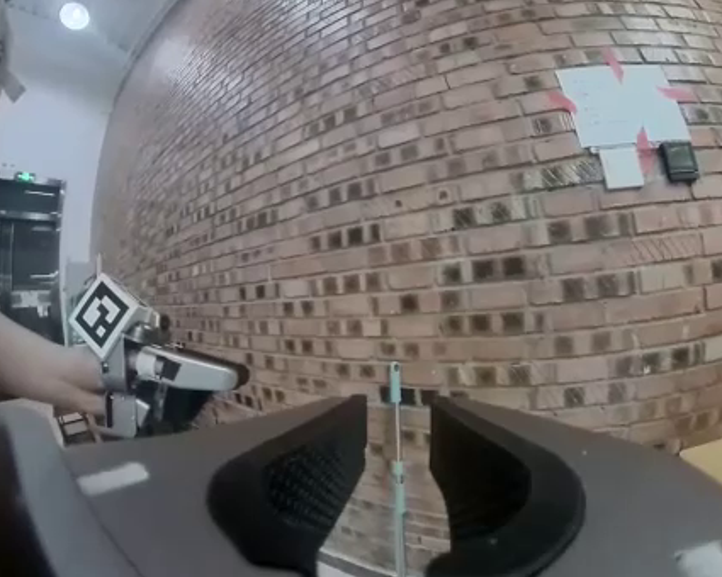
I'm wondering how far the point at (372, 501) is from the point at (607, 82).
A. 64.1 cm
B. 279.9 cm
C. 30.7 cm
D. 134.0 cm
D.
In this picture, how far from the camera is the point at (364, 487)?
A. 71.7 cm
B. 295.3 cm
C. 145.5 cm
A.
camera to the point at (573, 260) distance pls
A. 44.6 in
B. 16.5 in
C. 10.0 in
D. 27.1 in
B.
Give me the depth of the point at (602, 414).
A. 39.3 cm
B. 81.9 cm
A.
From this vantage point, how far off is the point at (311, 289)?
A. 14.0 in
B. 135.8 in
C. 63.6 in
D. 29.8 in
D.
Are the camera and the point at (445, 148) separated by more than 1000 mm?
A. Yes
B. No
B.
